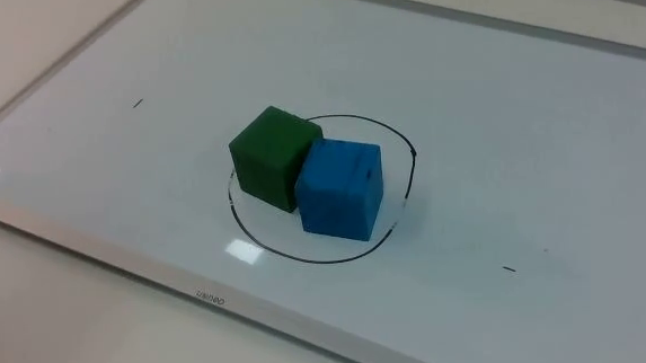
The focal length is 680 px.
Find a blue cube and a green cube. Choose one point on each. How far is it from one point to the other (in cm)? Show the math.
Blue cube: at (339, 185), depth ≈ 45.3 cm
Green cube: at (270, 151), depth ≈ 48.4 cm
Gap in the image plane ≈ 5.6 cm
Depth gap = 48.4 - 45.3 = 3.1 cm
Straight-line distance = √(gap in the image plane² + depth gap²) = √(5.6² + 3.1²) = 6.4 cm
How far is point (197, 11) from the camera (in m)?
0.704
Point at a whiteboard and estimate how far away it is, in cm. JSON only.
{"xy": [530, 272], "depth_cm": 46.6}
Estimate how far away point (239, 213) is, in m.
0.517
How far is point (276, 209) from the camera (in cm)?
51.7
